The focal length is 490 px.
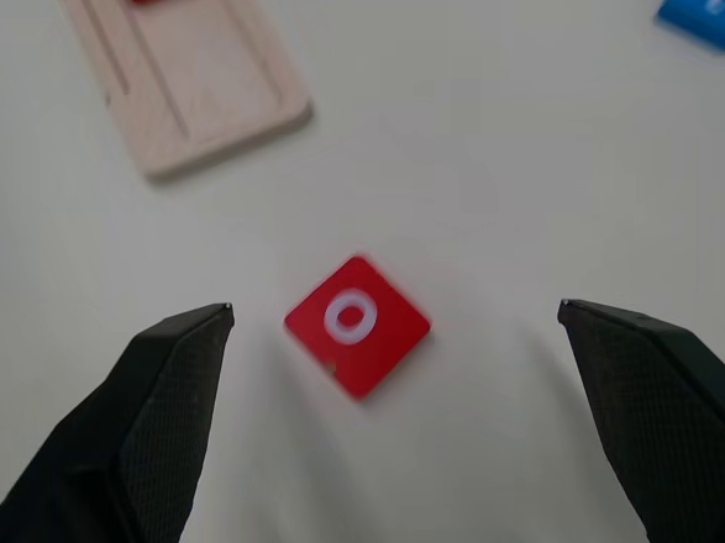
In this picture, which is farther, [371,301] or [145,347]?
[371,301]

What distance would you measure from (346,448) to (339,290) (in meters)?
0.04

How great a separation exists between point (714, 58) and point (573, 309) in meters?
0.16

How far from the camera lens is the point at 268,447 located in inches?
5.13

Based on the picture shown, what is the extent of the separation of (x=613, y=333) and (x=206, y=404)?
0.07m

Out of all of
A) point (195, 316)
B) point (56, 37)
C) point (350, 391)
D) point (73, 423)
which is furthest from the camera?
point (56, 37)

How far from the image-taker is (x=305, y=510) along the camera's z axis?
12.7cm

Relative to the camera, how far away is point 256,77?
0.550ft

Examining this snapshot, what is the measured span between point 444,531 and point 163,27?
0.19 metres

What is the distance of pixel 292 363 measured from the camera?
0.14 meters

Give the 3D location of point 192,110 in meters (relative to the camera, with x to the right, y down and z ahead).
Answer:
(-0.057, -0.054, 0.161)

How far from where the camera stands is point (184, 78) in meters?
0.17

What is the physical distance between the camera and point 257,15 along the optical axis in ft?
0.58

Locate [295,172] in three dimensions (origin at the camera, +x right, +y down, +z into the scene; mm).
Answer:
(-22, -33, 161)

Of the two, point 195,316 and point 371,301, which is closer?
point 195,316

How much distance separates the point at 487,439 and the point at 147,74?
160 mm

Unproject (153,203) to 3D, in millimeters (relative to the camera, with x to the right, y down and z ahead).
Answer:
(-67, -22, 153)

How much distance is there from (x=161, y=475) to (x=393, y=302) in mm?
85

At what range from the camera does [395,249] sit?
0.506ft

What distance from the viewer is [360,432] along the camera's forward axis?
0.14 m

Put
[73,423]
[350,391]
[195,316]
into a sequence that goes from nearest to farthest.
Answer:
[73,423], [195,316], [350,391]

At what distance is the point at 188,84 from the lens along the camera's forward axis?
0.539 feet
